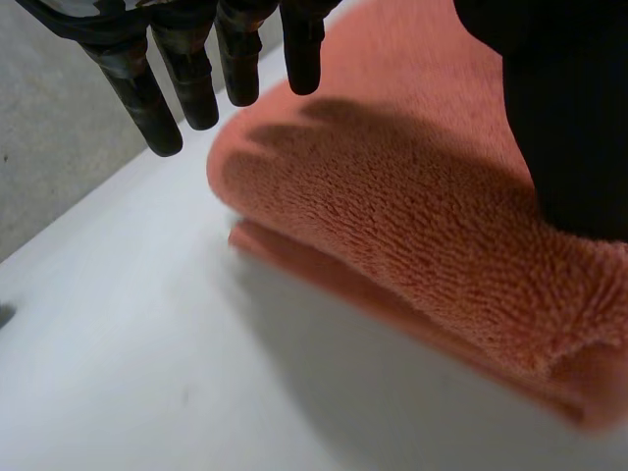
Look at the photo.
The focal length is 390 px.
(1) What is the depth value of the surface at 228,333?
Solution: 7.8 inches
(2) What's the distance from my viewpoint to the surface at 265,266?
Solution: 8.8 inches
(3) Please tell me the depth of the surface at 86,130 as seen from the camera.
Solution: 22.0 inches
